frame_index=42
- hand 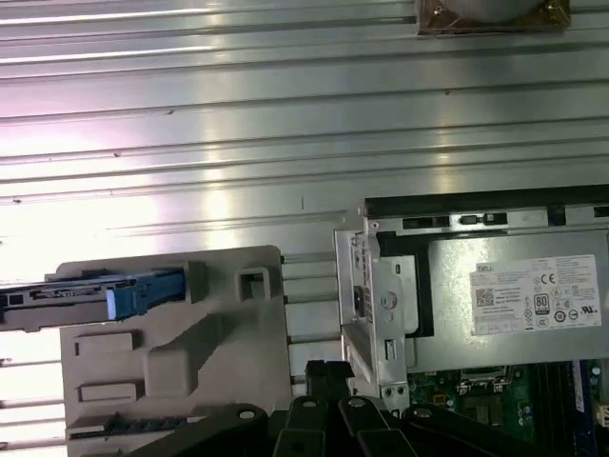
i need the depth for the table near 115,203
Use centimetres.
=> 37.4
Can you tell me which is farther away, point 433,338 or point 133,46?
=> point 133,46
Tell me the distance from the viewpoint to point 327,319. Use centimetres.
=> 37.3
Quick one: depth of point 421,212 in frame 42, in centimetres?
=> 21.0
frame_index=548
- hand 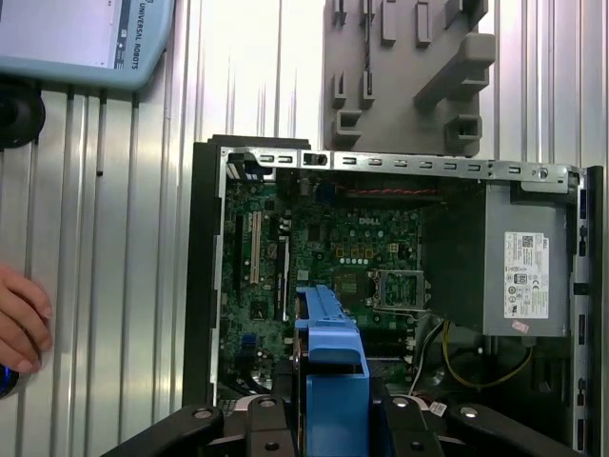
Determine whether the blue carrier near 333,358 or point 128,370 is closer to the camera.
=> blue carrier near 333,358
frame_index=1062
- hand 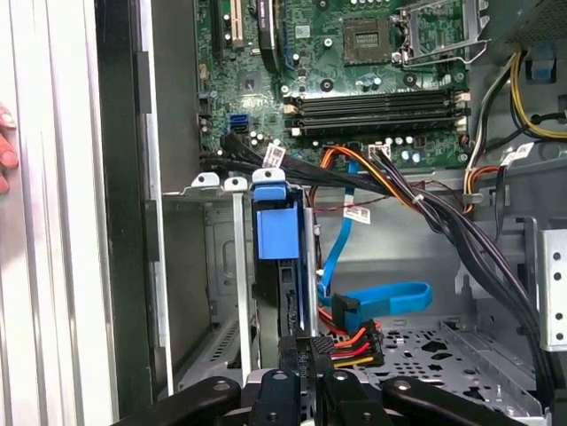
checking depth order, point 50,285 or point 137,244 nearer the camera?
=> point 137,244
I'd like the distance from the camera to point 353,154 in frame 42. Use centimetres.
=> 38.0
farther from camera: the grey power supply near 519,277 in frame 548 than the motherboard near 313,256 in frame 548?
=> no
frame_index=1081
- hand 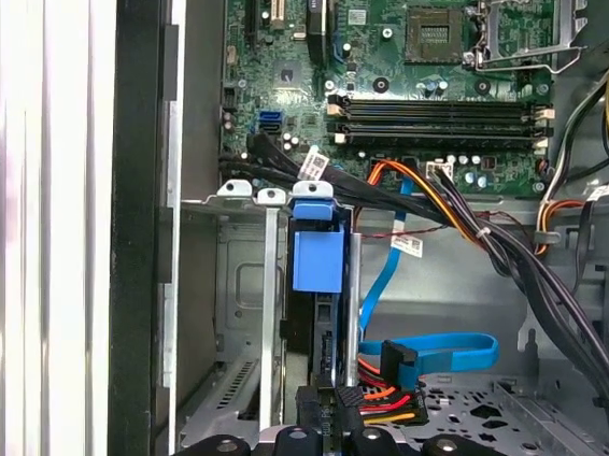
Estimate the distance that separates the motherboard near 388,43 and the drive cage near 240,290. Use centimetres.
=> 22.4
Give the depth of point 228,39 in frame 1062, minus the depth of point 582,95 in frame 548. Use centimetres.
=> -20.1
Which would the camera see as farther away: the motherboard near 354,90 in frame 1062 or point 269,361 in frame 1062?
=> motherboard near 354,90 in frame 1062
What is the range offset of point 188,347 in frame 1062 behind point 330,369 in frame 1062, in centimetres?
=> 13.5
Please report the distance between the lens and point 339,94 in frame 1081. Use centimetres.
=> 32.8
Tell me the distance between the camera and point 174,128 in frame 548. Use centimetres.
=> 47.9
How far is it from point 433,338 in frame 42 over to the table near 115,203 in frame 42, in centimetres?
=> 31.9
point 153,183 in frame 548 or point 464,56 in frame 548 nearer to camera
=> point 464,56 in frame 548
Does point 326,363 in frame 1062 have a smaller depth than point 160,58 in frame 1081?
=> yes
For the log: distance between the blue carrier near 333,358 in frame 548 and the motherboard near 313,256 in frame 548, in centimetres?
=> 34.2
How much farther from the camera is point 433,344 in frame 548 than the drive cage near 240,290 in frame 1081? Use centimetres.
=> 13.9
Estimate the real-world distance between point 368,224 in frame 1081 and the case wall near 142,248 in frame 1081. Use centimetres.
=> 15.8
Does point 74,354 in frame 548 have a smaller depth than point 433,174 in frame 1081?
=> no
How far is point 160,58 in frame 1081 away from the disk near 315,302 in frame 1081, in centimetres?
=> 12.2
